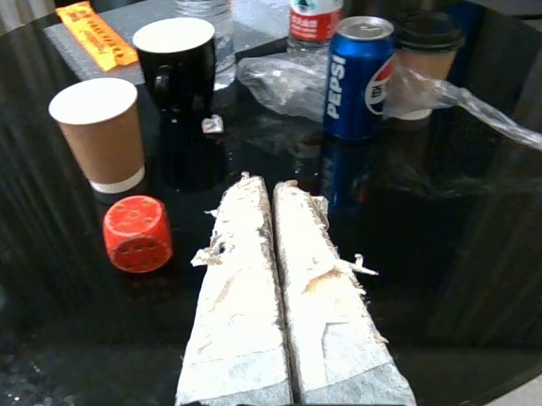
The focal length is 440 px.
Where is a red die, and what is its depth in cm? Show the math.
Location: (138, 234)
Endpoints: (132, 195), (141, 273)
Size in the image = √((141 − 132)² + (273 − 195)²) = 79 px
True size ≈ 6.7 cm
Distance from the camera = focal length × true size / size in the image = 440 × 6.7 / 79 = 37.3 cm
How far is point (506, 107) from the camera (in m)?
0.523
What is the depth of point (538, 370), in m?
0.299
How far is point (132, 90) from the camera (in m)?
0.425
